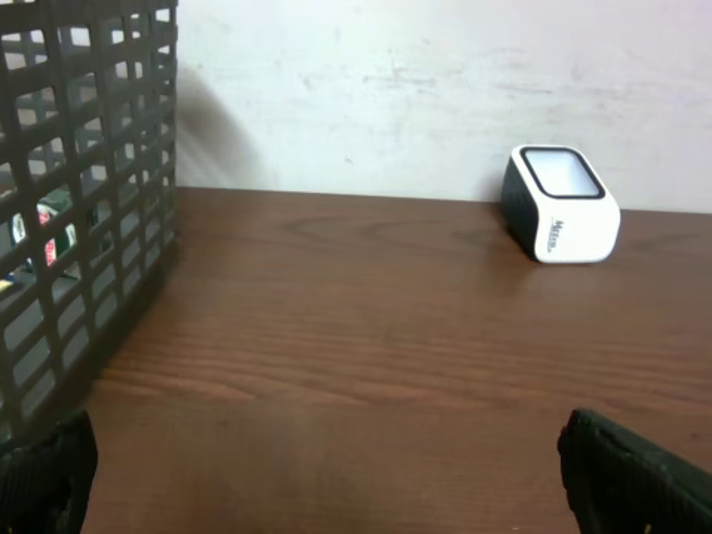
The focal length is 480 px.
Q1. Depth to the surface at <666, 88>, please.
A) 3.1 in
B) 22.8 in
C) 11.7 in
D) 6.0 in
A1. B

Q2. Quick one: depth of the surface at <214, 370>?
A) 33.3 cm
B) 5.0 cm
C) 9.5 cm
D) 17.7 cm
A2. A

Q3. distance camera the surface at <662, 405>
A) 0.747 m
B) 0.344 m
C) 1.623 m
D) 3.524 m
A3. B

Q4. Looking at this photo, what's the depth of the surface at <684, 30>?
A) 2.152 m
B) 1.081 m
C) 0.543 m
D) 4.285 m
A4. C

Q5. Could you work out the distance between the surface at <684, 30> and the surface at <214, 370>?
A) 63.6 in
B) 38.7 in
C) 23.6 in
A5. C

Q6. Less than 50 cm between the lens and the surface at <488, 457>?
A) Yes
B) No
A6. A

